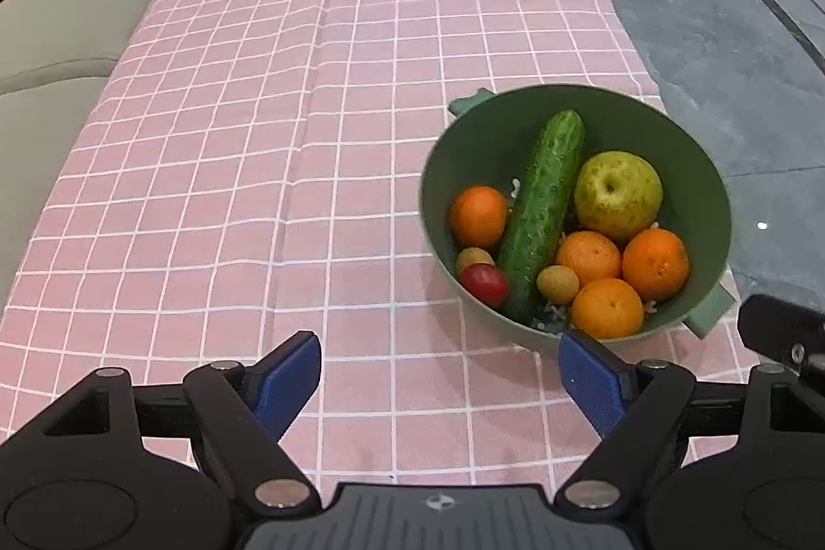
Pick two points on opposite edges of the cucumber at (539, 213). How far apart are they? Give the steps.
True span ≈ 3.7 cm
Edge pixels: (512, 205), (565, 222)
Span in the image = √((565 − 512)² + (222 − 205)²) = 56 px
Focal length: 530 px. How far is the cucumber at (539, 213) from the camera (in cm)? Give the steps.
Distance from the camera = focal length × true span / span in the image = 530 × 3.7 / 56 = 35.0 cm
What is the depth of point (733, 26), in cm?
120.7
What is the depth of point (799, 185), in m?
0.885
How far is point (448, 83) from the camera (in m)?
0.485
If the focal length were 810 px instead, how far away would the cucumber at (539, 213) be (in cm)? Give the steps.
Distance from the camera = focal length × true span / span in the image = 810 × 3.7 / 56 = 53.5 cm
